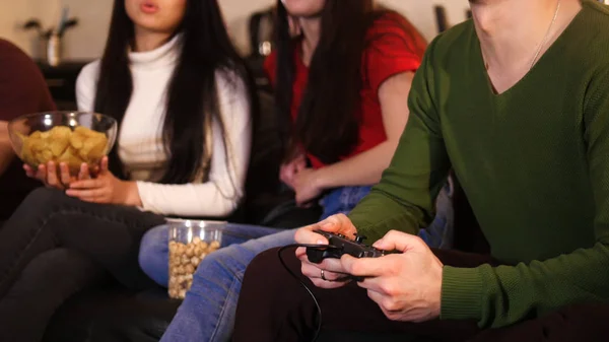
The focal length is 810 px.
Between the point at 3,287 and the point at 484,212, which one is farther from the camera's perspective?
the point at 3,287

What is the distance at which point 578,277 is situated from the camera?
3.17ft

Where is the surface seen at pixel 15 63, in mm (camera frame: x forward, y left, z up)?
(1971, 701, 261)

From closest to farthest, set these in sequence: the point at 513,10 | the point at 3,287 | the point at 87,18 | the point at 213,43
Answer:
the point at 513,10, the point at 3,287, the point at 213,43, the point at 87,18

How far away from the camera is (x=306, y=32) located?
182 cm

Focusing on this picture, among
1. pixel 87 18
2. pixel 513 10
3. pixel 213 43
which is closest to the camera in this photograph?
pixel 513 10

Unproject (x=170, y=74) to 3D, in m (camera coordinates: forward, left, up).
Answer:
(1.99, 0.33, 0.24)

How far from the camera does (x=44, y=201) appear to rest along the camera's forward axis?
5.54 feet

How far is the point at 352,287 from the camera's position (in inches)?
46.2

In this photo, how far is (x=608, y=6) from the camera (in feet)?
3.58

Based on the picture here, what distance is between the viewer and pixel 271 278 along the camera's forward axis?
1.17 m

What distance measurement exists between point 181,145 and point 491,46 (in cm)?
92

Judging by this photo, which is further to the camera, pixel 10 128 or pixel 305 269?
pixel 10 128

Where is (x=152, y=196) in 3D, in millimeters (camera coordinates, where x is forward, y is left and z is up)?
(1853, 346, -58)

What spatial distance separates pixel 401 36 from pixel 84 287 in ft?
2.77

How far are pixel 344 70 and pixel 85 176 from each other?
59 cm

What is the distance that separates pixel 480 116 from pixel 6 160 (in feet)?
3.98

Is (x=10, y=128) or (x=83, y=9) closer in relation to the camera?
(x=10, y=128)

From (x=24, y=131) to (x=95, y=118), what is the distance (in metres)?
0.15

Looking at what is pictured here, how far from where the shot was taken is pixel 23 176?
2.02 m

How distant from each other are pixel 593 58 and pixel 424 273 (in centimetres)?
35

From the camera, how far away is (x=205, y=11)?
1.95 m

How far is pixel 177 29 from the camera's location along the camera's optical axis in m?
2.02
